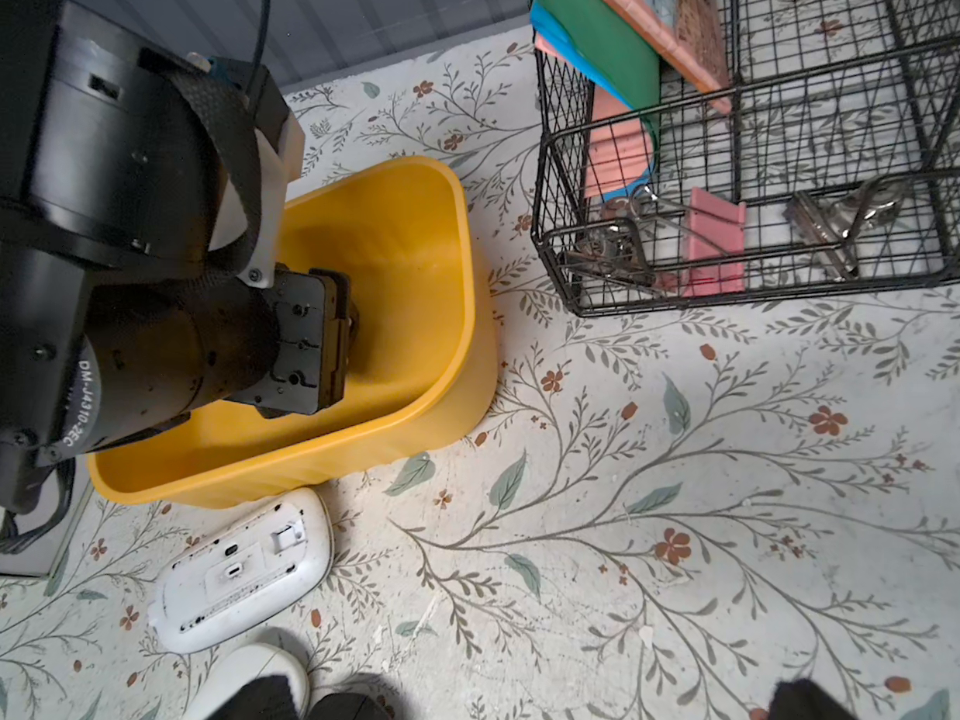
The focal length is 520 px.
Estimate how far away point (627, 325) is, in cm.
30.0
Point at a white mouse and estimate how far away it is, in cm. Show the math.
Position in the image: (245, 574)
Edge pixels: (153, 627), (329, 524)
Size in pixels = sqrt((329 - 153)**2 + (627 - 524)**2) = 204 px
Actual size ~ 11.0 cm
Distance = focal length * actual size / size in pixels = 520 * 11.0 / 204 = 28.0 cm
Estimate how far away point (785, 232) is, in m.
0.286
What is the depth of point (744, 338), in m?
0.276
